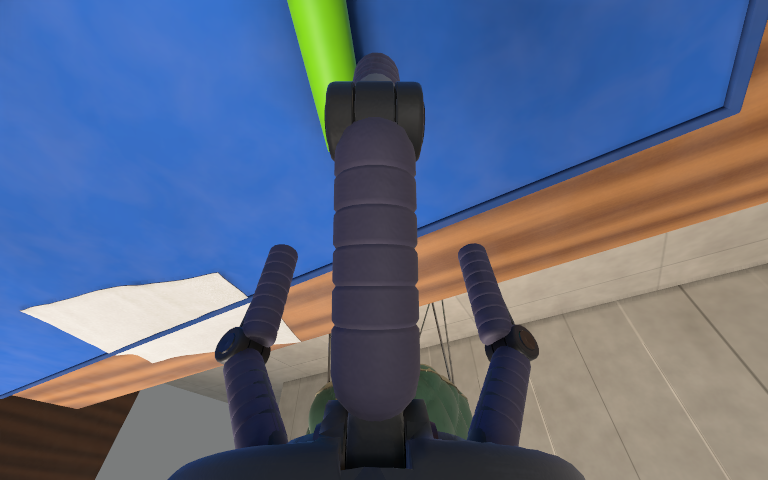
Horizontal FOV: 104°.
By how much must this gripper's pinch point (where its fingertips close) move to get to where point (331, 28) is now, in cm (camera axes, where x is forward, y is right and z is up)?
(1.1, -2.2, 8.8)

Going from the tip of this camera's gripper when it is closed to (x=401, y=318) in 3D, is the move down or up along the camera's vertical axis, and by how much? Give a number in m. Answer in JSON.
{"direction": "down", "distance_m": 0.023}

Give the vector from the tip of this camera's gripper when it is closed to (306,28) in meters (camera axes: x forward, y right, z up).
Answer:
(0.011, -0.034, 0.088)

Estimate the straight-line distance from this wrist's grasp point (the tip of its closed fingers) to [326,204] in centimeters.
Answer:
13.2

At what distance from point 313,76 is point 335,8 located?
0.032 m

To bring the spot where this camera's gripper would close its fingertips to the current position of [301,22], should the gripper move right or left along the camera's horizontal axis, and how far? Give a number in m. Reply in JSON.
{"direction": "left", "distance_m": 0.036}

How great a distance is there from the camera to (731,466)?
1223mm

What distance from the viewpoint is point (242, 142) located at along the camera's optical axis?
8.39 inches

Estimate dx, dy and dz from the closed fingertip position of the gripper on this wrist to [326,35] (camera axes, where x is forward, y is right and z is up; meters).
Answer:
(0.012, -0.025, 0.086)

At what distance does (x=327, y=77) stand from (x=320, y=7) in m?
0.029

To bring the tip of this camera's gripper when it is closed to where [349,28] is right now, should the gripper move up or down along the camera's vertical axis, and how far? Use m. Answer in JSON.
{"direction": "up", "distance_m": 0.095}

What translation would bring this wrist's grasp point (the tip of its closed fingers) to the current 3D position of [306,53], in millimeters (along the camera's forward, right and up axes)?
(20, -36, 82)

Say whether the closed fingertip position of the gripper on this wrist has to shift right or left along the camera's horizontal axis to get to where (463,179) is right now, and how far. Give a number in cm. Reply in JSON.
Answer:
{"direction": "right", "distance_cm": 6.5}

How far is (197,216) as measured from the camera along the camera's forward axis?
0.262 metres

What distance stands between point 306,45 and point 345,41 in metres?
0.019

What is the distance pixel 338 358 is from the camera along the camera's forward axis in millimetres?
43

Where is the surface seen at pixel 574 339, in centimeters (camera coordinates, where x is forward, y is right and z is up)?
(176.5, 111.2, -58.1)

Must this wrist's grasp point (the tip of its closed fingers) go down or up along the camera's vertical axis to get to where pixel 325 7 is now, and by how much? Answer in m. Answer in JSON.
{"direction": "up", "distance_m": 0.094}

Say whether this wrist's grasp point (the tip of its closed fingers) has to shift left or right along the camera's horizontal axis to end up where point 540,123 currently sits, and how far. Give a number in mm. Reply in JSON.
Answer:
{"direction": "right", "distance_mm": 109}

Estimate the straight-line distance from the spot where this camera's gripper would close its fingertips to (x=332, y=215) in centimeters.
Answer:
13.8
